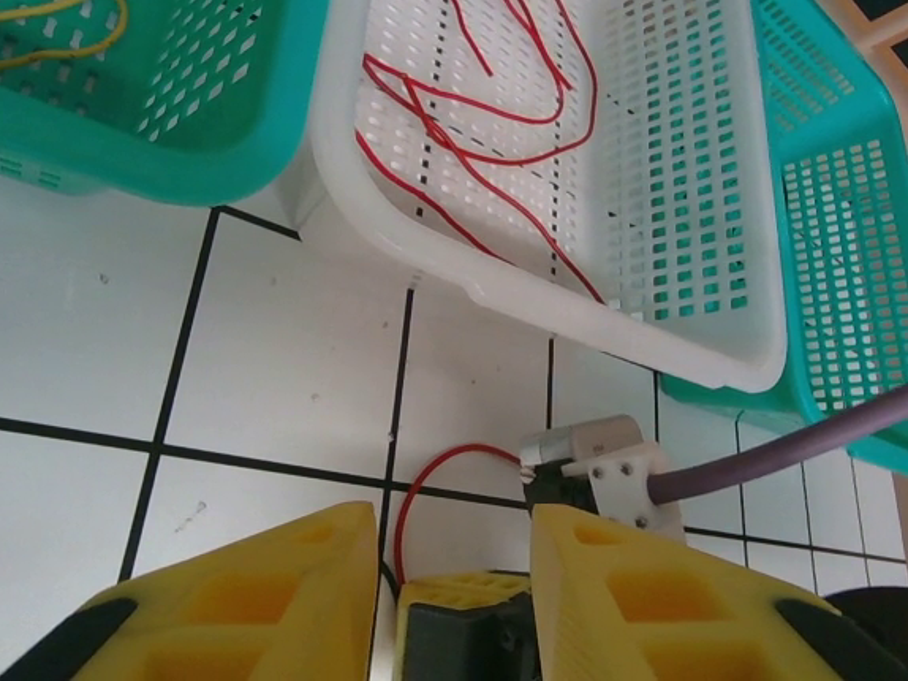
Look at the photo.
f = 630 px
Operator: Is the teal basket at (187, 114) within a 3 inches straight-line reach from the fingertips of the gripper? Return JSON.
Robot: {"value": false}
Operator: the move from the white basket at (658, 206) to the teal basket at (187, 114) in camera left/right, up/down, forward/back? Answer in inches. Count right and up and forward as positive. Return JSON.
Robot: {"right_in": -8.4, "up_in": 0.1, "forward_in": -7.0}
